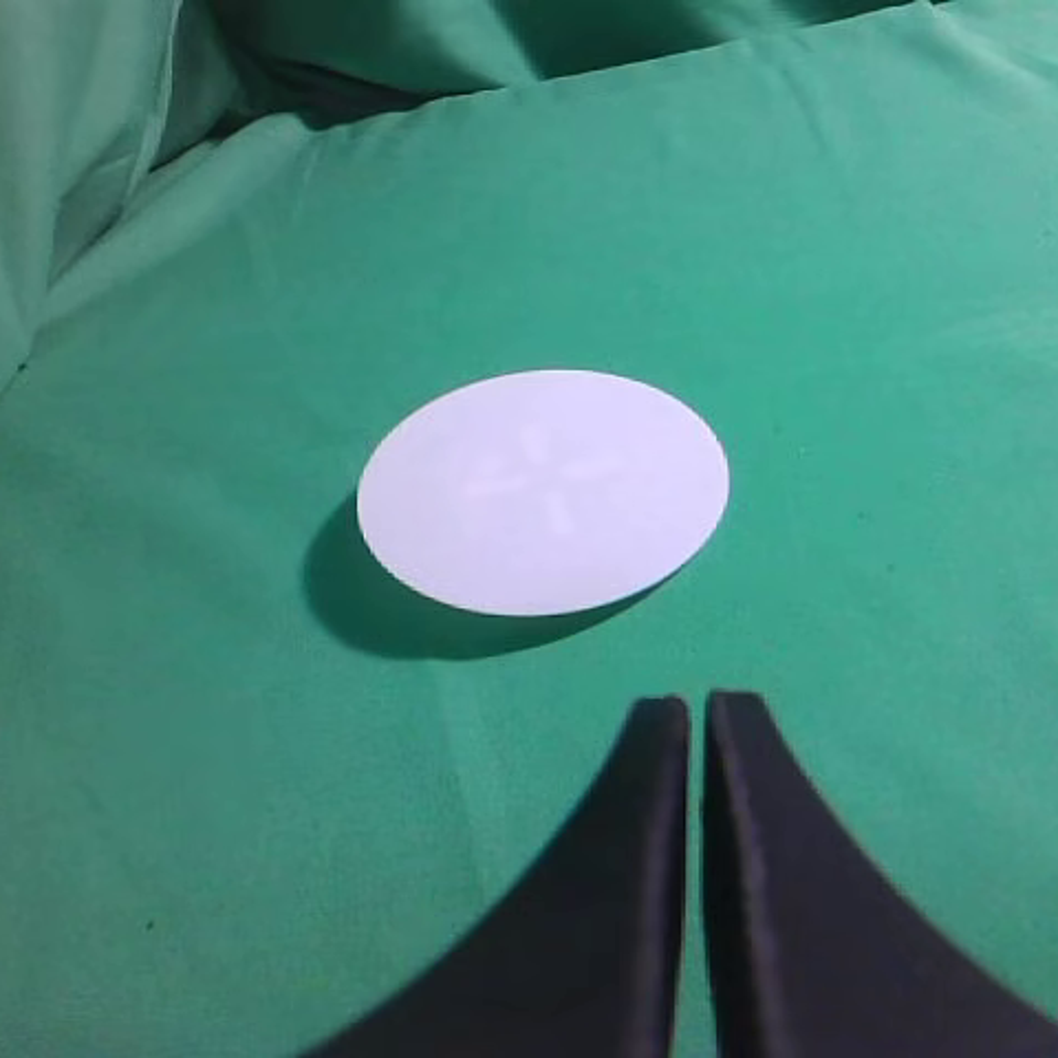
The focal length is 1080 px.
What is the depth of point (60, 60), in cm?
51.4
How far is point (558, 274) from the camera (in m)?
0.474
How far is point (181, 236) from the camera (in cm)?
56.0
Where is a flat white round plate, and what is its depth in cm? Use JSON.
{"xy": [541, 490], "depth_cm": 34.5}
